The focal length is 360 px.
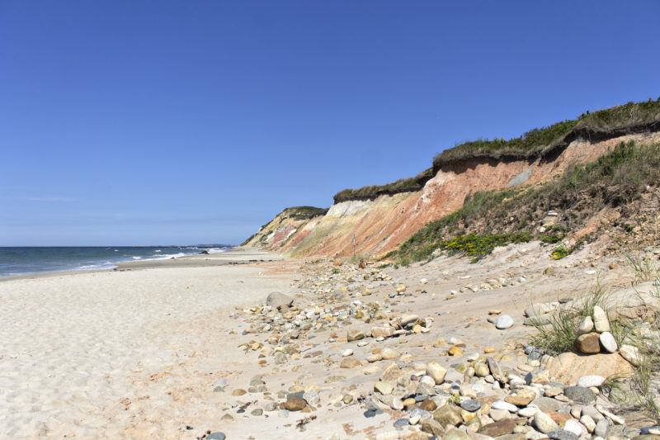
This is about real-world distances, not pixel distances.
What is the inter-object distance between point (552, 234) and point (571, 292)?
19.3 ft

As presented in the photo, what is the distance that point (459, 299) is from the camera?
8.18 meters

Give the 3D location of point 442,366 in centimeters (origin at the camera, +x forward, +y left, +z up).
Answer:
(463, -143, -186)

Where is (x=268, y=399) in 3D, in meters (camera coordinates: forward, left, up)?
(4.89, 0.83, -2.42)

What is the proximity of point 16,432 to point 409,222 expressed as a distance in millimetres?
23554

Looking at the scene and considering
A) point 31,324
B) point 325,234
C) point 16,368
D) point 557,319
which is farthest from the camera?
point 325,234

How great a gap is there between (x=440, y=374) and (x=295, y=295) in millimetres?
9716

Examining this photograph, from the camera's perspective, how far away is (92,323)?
9.82 metres

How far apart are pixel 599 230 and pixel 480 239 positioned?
5190 millimetres

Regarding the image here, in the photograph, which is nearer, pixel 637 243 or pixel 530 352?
pixel 530 352

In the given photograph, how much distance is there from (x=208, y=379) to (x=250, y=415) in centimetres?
176

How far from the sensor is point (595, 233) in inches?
377

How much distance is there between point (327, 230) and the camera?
148 ft

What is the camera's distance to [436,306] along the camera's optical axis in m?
8.07

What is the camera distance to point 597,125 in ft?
59.1

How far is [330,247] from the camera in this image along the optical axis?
40031 millimetres

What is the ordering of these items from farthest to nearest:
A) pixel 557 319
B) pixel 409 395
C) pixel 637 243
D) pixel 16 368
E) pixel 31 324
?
pixel 31 324, pixel 637 243, pixel 16 368, pixel 557 319, pixel 409 395

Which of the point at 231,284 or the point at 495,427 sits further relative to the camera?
the point at 231,284

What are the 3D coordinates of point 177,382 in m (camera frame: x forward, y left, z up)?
(5.85, 2.45, -2.61)

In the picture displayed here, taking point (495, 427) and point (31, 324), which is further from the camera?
point (31, 324)

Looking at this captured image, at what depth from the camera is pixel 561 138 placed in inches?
766

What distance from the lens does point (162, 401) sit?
5.16 metres

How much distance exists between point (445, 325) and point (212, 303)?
901 centimetres
